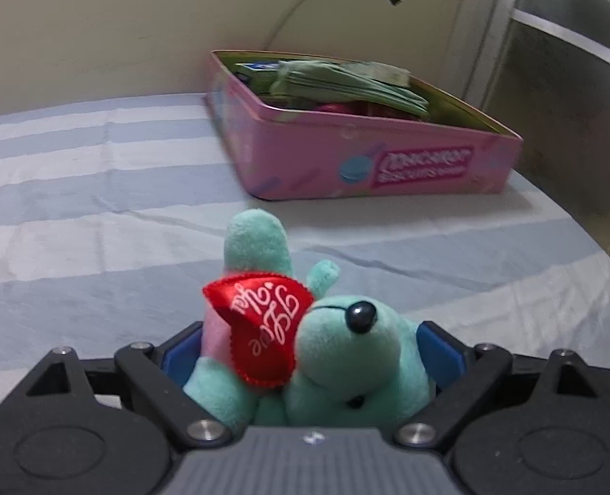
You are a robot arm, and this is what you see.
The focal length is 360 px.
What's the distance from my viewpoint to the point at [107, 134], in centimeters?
30.4 centimeters, roughly.
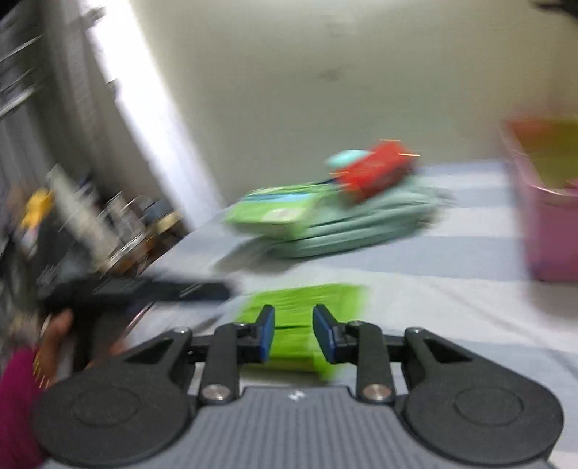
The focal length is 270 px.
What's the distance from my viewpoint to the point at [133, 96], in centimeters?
73.6 centimeters, roughly.
